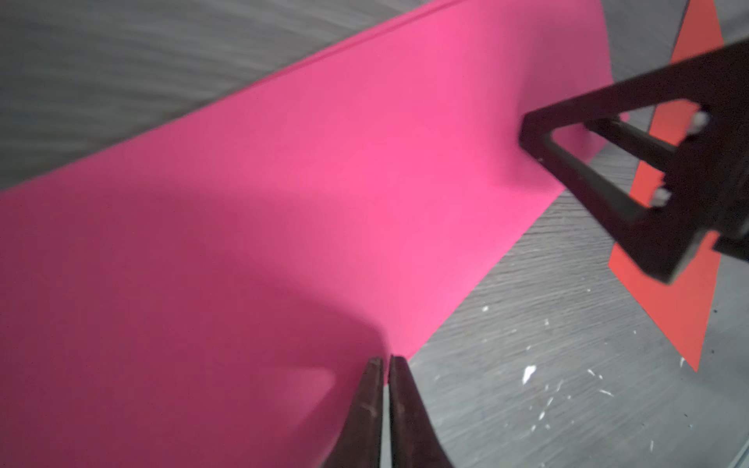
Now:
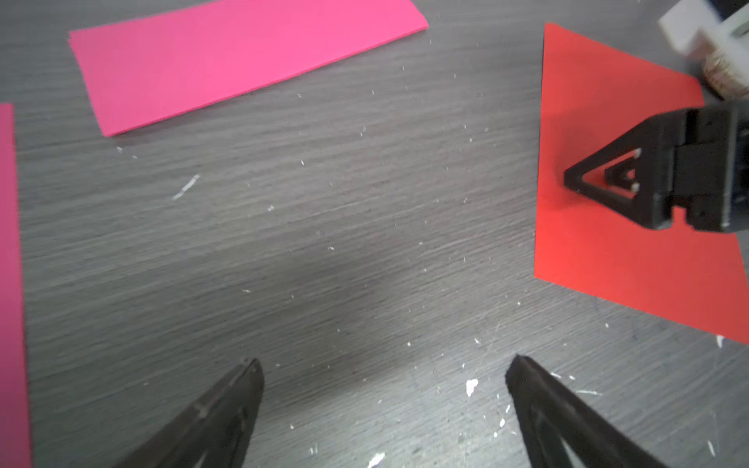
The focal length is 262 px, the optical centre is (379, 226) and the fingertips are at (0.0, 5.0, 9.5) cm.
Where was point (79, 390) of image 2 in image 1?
out of view
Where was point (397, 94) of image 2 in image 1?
out of view
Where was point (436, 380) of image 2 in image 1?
[501, 360]
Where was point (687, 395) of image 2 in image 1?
[654, 403]
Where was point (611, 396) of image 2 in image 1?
[618, 398]
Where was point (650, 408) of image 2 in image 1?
[634, 411]
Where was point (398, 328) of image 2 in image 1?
[480, 285]
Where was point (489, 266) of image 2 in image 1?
[580, 238]
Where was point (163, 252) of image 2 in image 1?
out of view
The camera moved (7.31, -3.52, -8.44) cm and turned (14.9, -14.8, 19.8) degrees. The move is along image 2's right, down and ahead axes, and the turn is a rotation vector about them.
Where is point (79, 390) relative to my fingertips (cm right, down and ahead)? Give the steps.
In image 1: out of view, so can't triangulate
Depth: about 14.5 cm
Right of the camera: about -16.7 cm
Down from the camera: about 8.5 cm
From the fingertips = (right, down, depth) - fingertips = (-16.7, 8.5, 14.5) - (0.0, 5.0, 9.5) = (-16.7, 3.5, 5.0) cm
Between the fingers? no
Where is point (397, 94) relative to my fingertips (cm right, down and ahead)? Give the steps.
In image 1: out of view, so can't triangulate
Depth: about 24.5 cm
Right of the camera: about 1.6 cm
Down from the camera: about -11.5 cm
From the fingertips = (right, down, depth) - fingertips = (1.6, -11.5, 24.5) - (0.0, 5.0, 9.5) = (1.6, -16.5, 15.0) cm
Between the fingers? no
